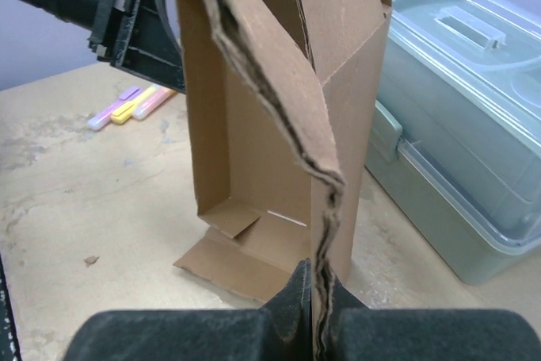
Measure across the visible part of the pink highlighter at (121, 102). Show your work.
Physical size ~ 11.6 cm
Edge pixels: (91, 128), (140, 88)
Size in pixels = sqrt((140 - 91)**2 + (128 - 88)**2) = 63 px
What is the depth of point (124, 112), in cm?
58.9
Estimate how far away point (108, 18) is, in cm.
30.4
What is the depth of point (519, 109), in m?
0.28
